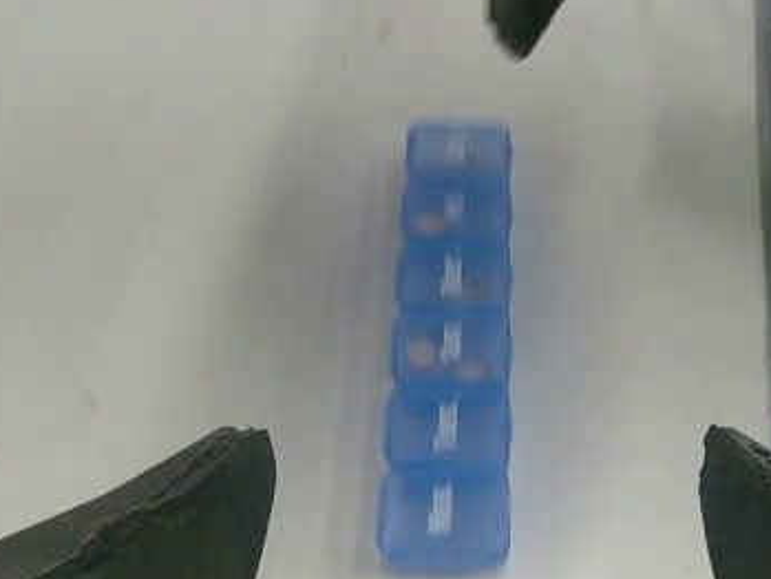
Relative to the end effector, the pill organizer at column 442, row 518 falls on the left.
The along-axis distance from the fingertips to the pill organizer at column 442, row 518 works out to 4.4 centimetres.
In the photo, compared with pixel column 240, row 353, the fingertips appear lower.
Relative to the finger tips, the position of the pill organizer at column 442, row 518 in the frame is lower.
